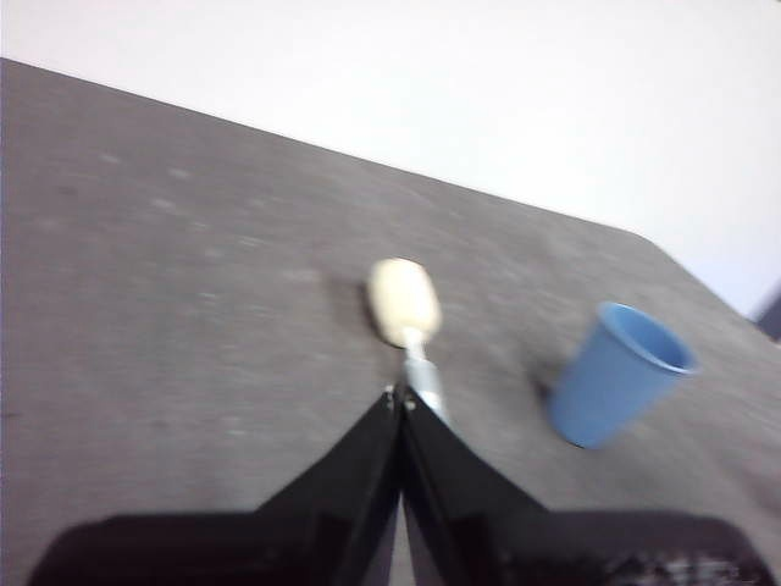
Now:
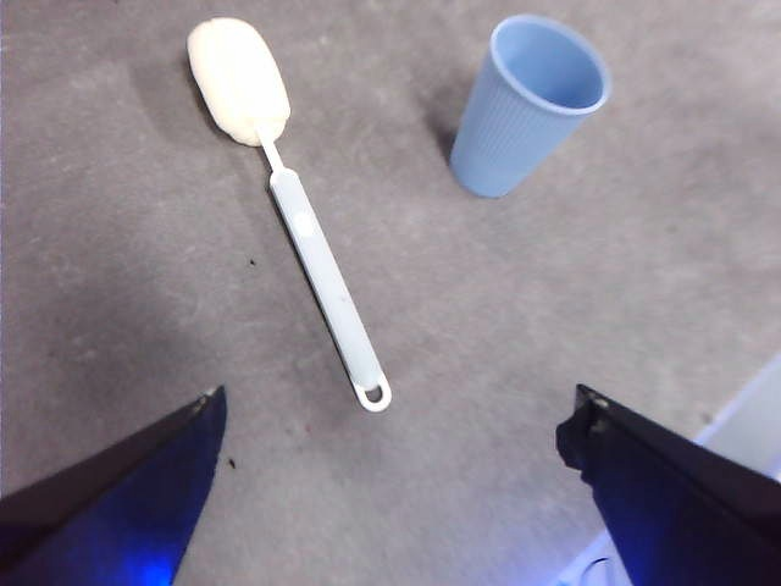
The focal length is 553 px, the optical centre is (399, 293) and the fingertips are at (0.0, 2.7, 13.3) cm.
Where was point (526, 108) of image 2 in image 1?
[629, 358]
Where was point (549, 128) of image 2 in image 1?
[646, 381]
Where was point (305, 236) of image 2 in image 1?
[431, 406]
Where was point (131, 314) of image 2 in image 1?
[278, 416]
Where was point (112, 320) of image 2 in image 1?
[263, 416]
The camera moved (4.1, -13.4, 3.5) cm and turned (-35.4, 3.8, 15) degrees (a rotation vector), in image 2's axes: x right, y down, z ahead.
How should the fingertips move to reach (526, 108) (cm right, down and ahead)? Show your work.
Same point in image 1: (629, 358)
Lens distortion: small
Without the rotation = (629, 358) rotated by (35.4, -3.8, -15) degrees = (581, -74)
Disparity in y = -74 - 108 = -182 px
Pixels from centre = -74 - 293 = -367 px
Depth = (focal length × move down - pixels from centre × move ahead) / disparity = (553 × (-13.4) - (-367) × 3.5) / (-182) = (-7410.2 - (-1284.5)) / (-182) = -6125.7 / (-182) = 33.7 cm
Right of the camera = (x - centre x) × depth / focal length = (526 - 399) × 33.7 / 553 = 7.7 cm
Down from the camera = (y - centre y) × depth / focal length = (108 - 293) × 33.7 / 553 = -11.3 cm
From the fingertips = (right, down, depth) - fingertips = (7.7, -11.3, 33.7) - (0.0, 2.7, 13.3) = (7.7, -14.0, 20.4) cm
Would closing now pinch that exact spot? no
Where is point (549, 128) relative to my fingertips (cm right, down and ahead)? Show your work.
Same point in image 1: (646, 381)
Lens distortion: small
Without the rotation = (646, 381) rotated by (35.4, -3.8, -15) degrees = (600, -49)
Disparity in y = -49 - 128 = -177 px
Pixels from centre = -49 - 293 = -342 px
Depth = (focal length × move down - pixels from centre × move ahead) / disparity = (553 × (-13.4) - (-342) × 3.5) / (-177) = (-7410.2 - (-1197)) / (-177) = -6213.2 / (-177) = 35.1 cm
Right of the camera = (x - centre x) × depth / focal length = (549 - 399) × 35.1 / 553 = 9.5 cm
Down from the camera = (y - centre y) × depth / focal length = (128 - 293) × 35.1 / 553 = -10.5 cm
From the fingertips = (right, down, depth) - fingertips = (9.5, -10.5, 35.1) - (0.0, 2.7, 13.3) = (9.5, -13.2, 21.8) cm
Would closing now pinch that exact spot? no
